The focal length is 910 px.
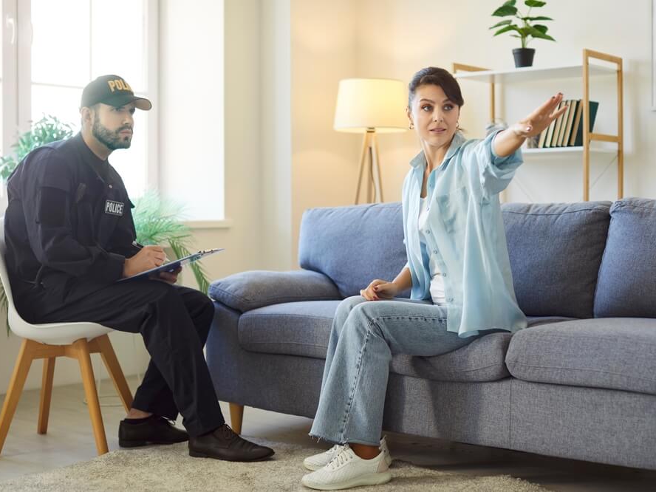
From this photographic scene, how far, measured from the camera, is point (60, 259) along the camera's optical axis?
2.75 m

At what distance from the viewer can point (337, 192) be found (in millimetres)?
4972

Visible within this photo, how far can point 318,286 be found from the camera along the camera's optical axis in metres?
3.25

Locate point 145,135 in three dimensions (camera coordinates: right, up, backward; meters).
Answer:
(-0.95, 0.57, -4.75)

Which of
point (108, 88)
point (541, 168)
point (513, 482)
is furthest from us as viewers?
point (541, 168)

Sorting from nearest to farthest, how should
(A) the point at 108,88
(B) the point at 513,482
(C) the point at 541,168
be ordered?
(B) the point at 513,482 < (A) the point at 108,88 < (C) the point at 541,168

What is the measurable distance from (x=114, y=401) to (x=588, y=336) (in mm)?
2175

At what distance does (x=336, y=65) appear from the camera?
494 cm

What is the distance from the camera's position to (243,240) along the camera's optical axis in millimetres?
4690

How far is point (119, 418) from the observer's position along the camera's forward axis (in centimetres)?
345

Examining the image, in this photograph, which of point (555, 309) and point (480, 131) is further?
point (480, 131)

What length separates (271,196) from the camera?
4743 millimetres

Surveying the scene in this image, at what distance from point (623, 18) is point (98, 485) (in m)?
3.07

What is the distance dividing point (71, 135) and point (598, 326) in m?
2.28

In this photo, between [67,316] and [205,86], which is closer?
[67,316]

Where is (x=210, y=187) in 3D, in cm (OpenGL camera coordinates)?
(-59, 30, -460)

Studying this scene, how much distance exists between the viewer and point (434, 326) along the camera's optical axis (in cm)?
243

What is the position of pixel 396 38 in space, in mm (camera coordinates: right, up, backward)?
(371, 1130, -4948)

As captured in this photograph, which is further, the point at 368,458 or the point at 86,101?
the point at 86,101

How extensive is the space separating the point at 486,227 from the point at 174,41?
9.10 feet

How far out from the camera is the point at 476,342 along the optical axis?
2.44 m

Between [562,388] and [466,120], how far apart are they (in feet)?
8.50

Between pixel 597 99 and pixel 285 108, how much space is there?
153 centimetres
